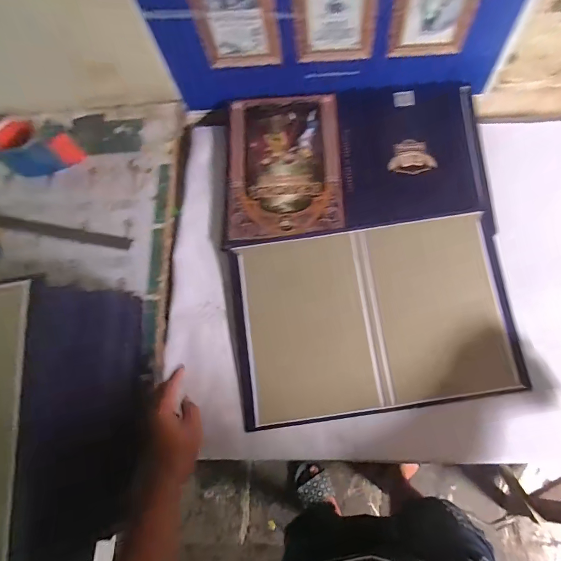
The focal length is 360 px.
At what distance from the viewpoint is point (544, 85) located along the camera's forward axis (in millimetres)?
657

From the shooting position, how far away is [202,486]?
4.136ft

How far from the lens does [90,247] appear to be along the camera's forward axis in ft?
2.079

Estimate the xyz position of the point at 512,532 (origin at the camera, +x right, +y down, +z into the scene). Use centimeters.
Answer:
(74.7, 81.4, 101.5)

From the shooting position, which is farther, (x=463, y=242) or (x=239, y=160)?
(x=239, y=160)

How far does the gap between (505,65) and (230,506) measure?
55.74 inches

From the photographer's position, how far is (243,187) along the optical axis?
0.648m

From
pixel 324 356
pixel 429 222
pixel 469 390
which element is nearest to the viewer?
pixel 469 390

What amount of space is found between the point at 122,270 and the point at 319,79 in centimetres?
48.2

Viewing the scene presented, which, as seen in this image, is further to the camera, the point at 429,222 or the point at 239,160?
the point at 239,160

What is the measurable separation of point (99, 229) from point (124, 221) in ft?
0.143

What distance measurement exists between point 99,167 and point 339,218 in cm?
43.1

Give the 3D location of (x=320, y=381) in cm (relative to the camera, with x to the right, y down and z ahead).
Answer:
(7.5, 18.9, 63.7)

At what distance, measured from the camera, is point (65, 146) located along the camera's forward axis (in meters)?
0.659

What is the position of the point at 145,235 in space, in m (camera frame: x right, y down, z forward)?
(-0.220, -0.071, 0.625)

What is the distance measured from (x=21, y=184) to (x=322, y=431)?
660 millimetres

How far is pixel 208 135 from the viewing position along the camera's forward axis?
0.713m

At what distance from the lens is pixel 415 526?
570 mm

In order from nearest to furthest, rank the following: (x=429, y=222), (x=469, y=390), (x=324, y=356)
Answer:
(x=469, y=390), (x=429, y=222), (x=324, y=356)

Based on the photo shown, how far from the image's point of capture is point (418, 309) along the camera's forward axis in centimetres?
58.9

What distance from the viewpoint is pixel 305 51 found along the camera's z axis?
0.615 meters

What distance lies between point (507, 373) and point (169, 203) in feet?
2.011
